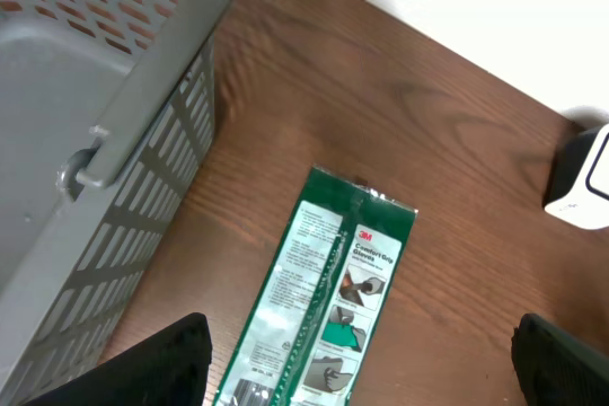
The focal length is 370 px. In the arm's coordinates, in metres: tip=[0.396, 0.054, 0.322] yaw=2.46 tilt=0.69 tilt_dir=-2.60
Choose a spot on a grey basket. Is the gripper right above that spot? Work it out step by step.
Grey basket: at (106, 60)
Where the gripper would land: (278, 287)
Offset right in the picture ~ -0.185 m
Offset up in the picture ~ 0.227 m
Picture right, in the arm's axes = (cos(yaw), sin(yaw)) = (cos(2.46), sin(2.46)) = (-0.777, 0.630)
Picture up, in the arm's axes = (-sin(yaw), cos(yaw)) = (-0.630, -0.777)
Move = offset right * picture right + offset up * picture up = -0.185 * (-0.777, 0.630) + 0.227 * (-0.630, -0.777) = (0.001, -0.293) m
Target = tip + move = (0.396, 0.054) + (0.001, -0.293) = (0.397, -0.239) m
Distance to move = sqrt(0.001**2 + (-0.293)**2) = 0.293 m
Lined up (within 0.02 m)? 0.293 >= 0.02, so no
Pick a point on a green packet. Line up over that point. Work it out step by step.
Green packet: at (309, 328)
Where the gripper would land: (278, 287)
Offset right in the picture ~ 0.034 m
Offset up in the picture ~ -0.045 m
Picture right, in the arm's axes = (cos(yaw), sin(yaw)) = (cos(2.46), sin(2.46)) = (-0.777, 0.630)
Picture up, in the arm's axes = (-sin(yaw), cos(yaw)) = (-0.630, -0.777)
Move = offset right * picture right + offset up * picture up = 0.034 * (-0.777, 0.630) + (-0.045) * (-0.630, -0.777) = (0.002, 0.056) m
Target = tip + move = (0.396, 0.054) + (0.002, 0.056) = (0.398, 0.110) m
Distance to move = sqrt(0.002**2 + 0.056**2) = 0.056 m
Lined up to begin with (within 0.02 m)? 0.056 >= 0.02, so no
